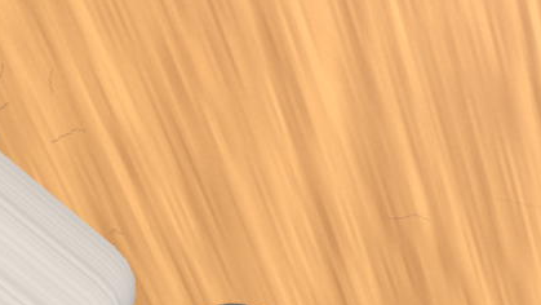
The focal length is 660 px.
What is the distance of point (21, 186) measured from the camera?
5.11 inches

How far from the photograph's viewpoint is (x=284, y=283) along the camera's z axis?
14.3 centimetres

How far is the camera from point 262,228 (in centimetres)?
13.9

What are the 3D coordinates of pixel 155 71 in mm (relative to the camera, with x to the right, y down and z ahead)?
(-22, -16, 128)

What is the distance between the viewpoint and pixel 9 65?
12.8 centimetres

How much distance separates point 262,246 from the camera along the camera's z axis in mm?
140

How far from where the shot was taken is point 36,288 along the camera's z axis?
111 millimetres

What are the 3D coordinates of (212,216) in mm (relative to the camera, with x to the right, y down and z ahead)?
(-12, 13, 138)

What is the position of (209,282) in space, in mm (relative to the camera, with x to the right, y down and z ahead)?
(-13, 28, 143)

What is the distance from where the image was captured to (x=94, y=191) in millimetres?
136

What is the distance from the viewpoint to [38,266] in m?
0.115

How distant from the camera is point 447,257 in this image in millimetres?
141
